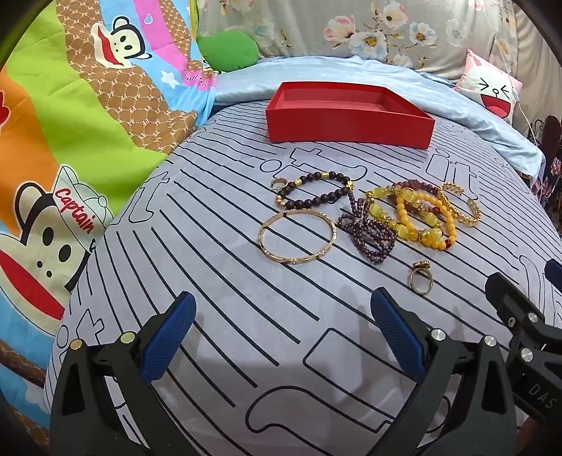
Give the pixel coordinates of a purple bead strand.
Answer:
(365, 232)

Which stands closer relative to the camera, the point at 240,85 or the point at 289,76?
the point at 240,85

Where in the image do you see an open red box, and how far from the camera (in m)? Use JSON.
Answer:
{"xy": [348, 116], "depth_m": 0.239}

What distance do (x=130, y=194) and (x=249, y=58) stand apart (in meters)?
0.98

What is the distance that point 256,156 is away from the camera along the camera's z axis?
10.32 inches

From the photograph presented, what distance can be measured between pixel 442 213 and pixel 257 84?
483mm

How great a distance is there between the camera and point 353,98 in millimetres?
406

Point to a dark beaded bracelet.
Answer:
[316, 191]

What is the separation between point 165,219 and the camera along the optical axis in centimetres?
19.6

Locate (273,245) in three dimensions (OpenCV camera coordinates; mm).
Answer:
(-6, 13, 166)

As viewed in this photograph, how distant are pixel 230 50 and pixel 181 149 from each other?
85.8 centimetres

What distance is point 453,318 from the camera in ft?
0.34

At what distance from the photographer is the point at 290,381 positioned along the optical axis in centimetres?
9.8

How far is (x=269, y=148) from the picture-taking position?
0.28m

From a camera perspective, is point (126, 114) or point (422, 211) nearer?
point (422, 211)

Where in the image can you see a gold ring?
(420, 277)

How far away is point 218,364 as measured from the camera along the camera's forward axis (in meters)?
0.11

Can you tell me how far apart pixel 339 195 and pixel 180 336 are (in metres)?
0.17

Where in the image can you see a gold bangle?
(298, 237)

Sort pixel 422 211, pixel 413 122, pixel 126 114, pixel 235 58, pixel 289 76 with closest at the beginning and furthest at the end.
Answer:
pixel 422 211 → pixel 413 122 → pixel 126 114 → pixel 289 76 → pixel 235 58

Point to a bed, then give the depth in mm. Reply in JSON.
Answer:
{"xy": [246, 351], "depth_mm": 112}

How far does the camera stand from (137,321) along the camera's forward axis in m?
0.12

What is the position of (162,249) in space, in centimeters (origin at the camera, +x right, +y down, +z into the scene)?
(-10.5, 1.9, 17.0)
